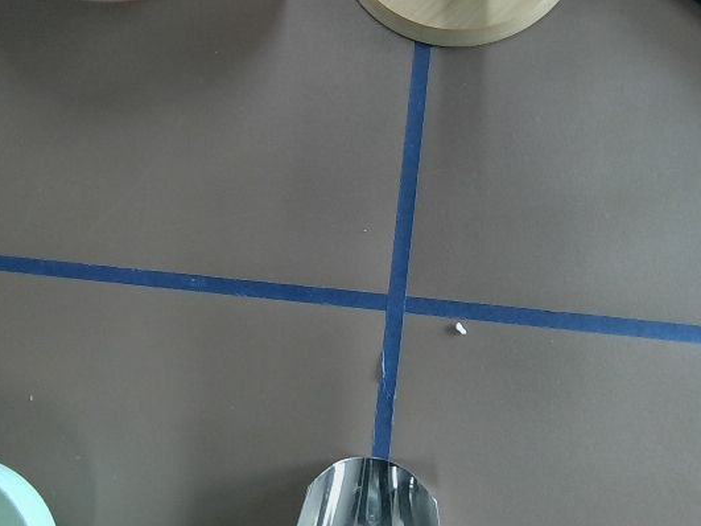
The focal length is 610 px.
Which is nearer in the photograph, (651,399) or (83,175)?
(651,399)

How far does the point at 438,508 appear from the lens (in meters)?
0.345

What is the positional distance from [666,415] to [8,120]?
434 millimetres

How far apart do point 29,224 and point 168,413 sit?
0.148m

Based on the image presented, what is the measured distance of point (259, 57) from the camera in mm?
379

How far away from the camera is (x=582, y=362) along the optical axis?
34.8cm

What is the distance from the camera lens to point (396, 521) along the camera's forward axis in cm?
33.3

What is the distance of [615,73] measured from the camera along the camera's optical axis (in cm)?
36.4

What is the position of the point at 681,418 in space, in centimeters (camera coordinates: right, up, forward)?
(18.4, -8.6, 34.2)

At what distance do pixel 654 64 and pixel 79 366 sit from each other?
38.7 centimetres

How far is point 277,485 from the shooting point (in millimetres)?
353

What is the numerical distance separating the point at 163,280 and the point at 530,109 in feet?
0.796

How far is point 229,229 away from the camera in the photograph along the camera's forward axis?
0.370m

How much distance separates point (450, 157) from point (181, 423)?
0.738 ft

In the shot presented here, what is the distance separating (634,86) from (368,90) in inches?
6.09

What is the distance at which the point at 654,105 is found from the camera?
36.1cm

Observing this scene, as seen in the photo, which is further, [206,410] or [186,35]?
[186,35]

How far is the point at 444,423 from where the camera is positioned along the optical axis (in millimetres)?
350

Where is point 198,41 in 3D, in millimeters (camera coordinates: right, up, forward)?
(-95, 139, 383)

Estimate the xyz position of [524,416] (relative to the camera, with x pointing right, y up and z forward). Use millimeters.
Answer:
(99, -87, 347)

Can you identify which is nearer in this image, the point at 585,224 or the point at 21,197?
the point at 585,224
